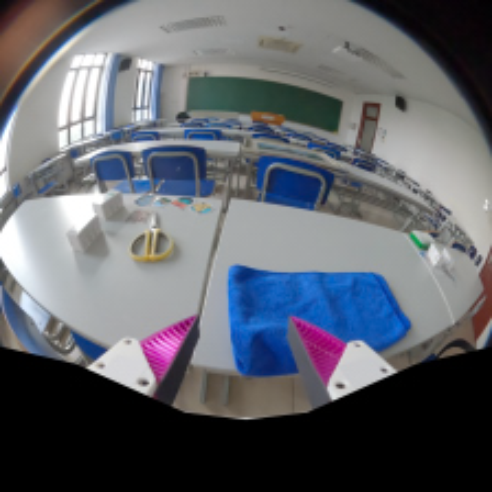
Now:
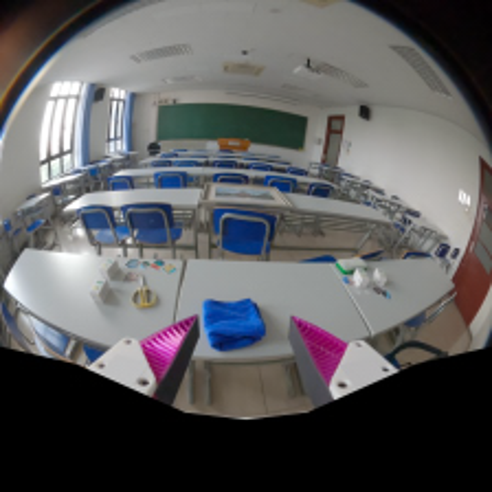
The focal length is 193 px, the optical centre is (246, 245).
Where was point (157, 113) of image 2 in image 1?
[187, 84]
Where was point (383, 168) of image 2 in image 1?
[417, 160]
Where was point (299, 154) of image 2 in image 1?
[333, 136]
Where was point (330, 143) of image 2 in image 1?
[365, 129]
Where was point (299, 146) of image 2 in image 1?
[334, 128]
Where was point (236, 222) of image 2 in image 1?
[285, 175]
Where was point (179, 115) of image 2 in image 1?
[210, 87]
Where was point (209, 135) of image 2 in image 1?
[241, 108]
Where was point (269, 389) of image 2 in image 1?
[300, 388]
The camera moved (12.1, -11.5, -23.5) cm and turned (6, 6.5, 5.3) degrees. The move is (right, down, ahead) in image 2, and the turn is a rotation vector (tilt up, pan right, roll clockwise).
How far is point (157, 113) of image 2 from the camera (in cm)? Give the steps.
Match in image 1: (187, 84)
Lens distortion: too large to triangulate
Depth by eye ≈ 507.0 cm
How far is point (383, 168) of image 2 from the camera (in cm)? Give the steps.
Match in image 1: (417, 160)
Lens distortion: too large to triangulate
Depth by eye ≈ 361.6 cm
